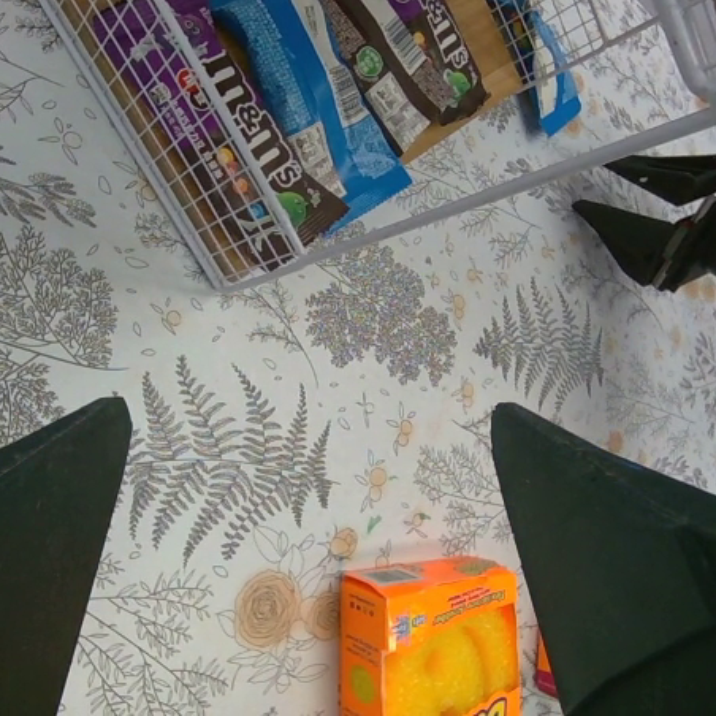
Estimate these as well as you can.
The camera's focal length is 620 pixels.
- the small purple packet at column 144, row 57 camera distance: 27.2 centimeters
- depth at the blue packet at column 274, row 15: 30.8 centimeters
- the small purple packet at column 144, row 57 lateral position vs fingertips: 7.4 centimeters to the left
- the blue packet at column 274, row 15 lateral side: left
